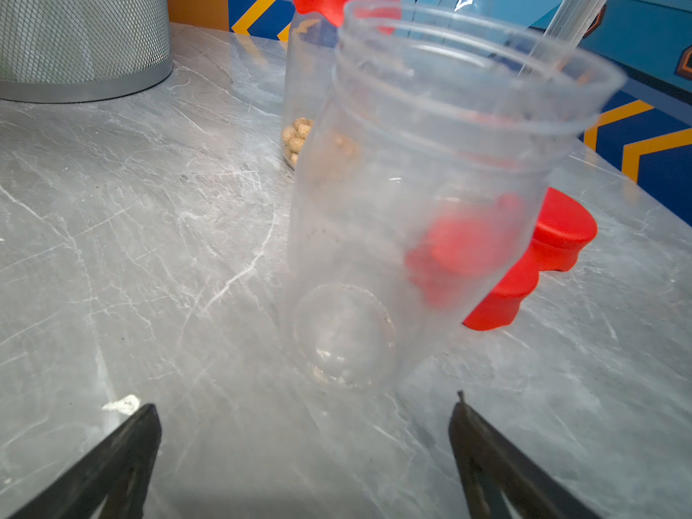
Operator: how far till the fingertips are even with the red lid at x=565, y=225
Reply in plain English.
Robot: Approximately 12.9 centimetres.
Operator: As seen by the hand camera, should the hand move up or down to line up on the red lid at x=565, y=225? Reply in plain English.
Robot: Nudge it up.
Operator: The gripper needs to line up with the red lid at x=565, y=225; what side-to-side move does that take? Reply in plain English.
Robot: Just about 18.1 centimetres to the right.
